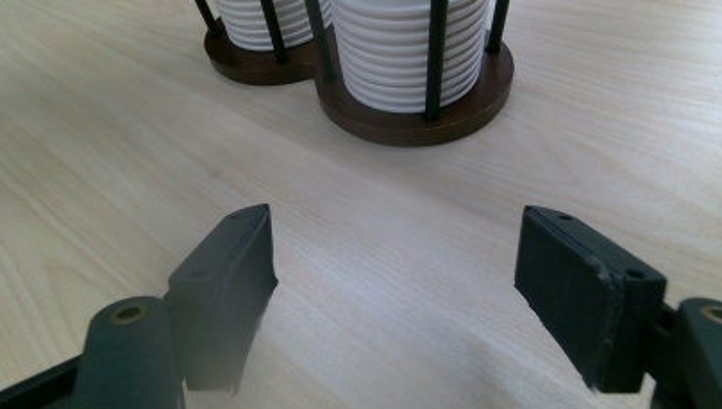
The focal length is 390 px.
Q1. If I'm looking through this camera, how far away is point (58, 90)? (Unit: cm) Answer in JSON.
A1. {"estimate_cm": 26}

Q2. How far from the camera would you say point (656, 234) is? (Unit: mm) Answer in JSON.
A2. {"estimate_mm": 149}

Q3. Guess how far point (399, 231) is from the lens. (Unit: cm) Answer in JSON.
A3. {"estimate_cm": 16}

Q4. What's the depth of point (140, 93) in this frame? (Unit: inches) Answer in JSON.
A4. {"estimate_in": 10}

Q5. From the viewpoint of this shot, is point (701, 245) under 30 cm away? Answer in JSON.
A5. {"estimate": true}

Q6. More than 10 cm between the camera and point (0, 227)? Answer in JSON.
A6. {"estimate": true}

